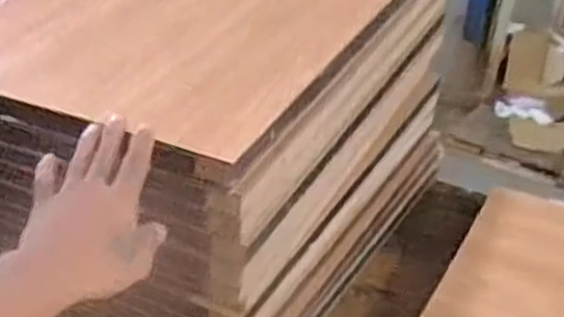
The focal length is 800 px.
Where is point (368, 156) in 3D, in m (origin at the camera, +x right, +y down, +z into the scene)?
(0.096, -0.001, 0.943)

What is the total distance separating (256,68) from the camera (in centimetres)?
72.7

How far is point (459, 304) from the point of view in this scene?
953mm

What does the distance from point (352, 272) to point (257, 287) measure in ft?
1.04

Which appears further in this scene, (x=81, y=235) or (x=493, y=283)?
(x=493, y=283)

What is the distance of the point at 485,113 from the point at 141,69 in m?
1.80

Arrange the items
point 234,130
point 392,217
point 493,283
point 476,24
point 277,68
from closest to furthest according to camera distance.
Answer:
point 234,130 < point 277,68 < point 493,283 < point 392,217 < point 476,24

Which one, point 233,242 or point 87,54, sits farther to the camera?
point 87,54

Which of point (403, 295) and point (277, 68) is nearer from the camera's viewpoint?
point (277, 68)

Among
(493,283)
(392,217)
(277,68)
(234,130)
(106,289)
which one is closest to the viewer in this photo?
(106,289)

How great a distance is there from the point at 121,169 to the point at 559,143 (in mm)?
1943

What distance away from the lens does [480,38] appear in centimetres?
227.6

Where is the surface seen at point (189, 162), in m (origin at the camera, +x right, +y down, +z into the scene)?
(-0.070, 0.003, 0.608)

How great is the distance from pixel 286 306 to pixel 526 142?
162.8 cm

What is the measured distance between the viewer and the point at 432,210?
1189mm

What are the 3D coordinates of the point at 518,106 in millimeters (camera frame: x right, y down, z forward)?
(658, -141, 2408)

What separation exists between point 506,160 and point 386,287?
1.35 metres

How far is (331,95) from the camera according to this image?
29.62 inches

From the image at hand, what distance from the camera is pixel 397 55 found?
911 millimetres

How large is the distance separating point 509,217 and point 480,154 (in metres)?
1.25

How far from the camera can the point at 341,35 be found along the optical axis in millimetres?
782

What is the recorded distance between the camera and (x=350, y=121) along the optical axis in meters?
0.82

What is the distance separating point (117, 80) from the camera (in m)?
0.70
